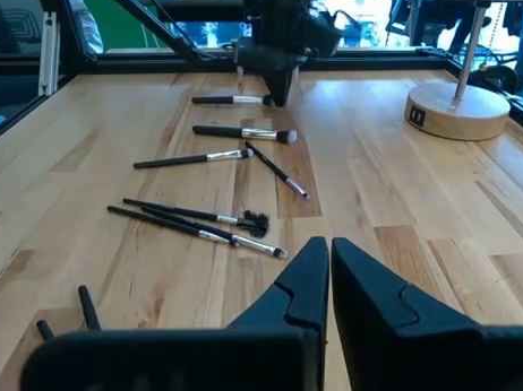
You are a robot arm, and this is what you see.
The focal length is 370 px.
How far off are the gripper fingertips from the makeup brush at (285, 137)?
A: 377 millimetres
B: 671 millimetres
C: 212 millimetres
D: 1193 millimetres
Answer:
A
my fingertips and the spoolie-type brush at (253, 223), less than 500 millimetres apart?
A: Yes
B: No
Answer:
A
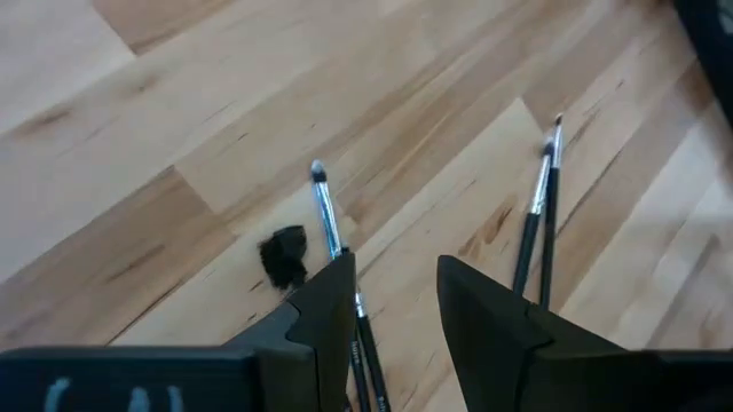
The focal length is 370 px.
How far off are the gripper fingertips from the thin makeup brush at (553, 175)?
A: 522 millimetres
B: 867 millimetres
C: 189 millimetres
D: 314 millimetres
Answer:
C
